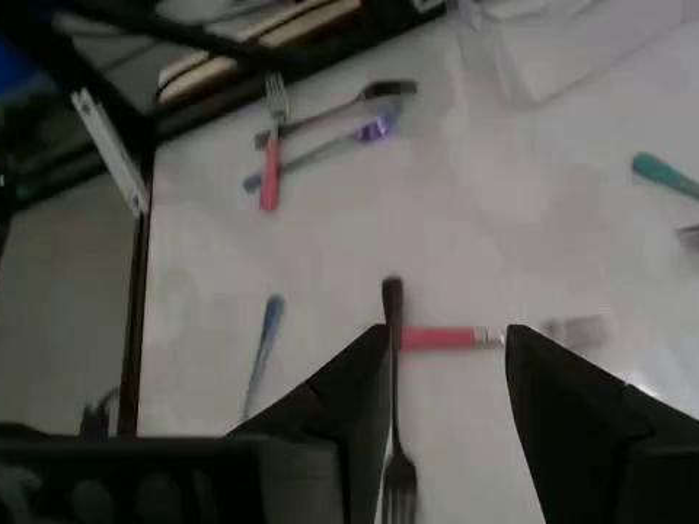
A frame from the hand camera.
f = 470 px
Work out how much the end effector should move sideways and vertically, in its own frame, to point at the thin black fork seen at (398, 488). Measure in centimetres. left 1.9 cm; down 21.5 cm
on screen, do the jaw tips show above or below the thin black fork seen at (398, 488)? above
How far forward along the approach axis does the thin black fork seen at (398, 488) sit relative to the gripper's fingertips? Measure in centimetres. 16.3 cm
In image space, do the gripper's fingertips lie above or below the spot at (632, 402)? above
